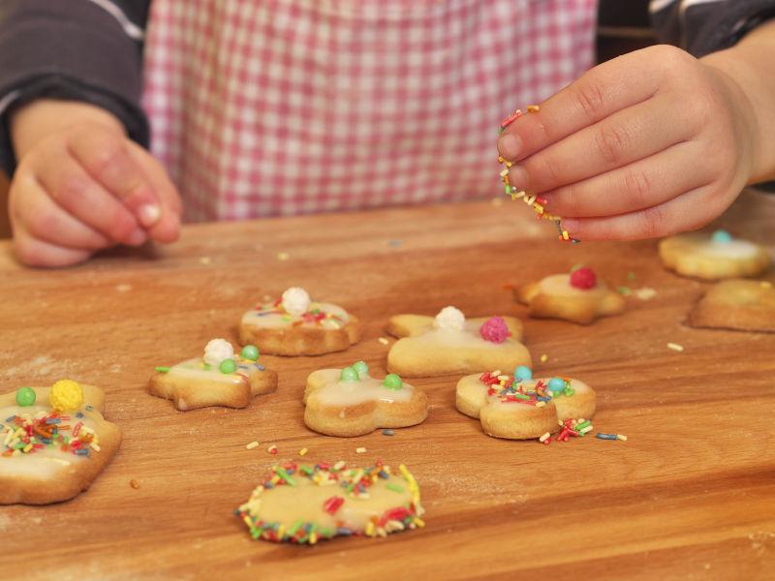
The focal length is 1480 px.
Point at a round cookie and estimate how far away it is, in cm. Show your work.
Location: (522, 403)
Edges: (455, 401), (594, 405)
Size in the image = √((594 - 455)² + (405 - 401)²) = 139 px
Actual size ≈ 4.5 cm
Depth = focal length · actual size / size in the image = 1480 · 4.5 / 139 = 47.9 cm
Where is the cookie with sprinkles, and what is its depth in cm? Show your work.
Location: (331, 502)
Edges: (234, 511), (418, 498)
Size in the image = √((418 - 234)² + (511 - 498)²) = 184 px
Actual size ≈ 5.4 cm
Depth = focal length · actual size / size in the image = 1480 · 5.4 / 184 = 43.4 cm
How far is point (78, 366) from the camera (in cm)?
52.6
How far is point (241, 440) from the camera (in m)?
0.474
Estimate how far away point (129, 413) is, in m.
0.491
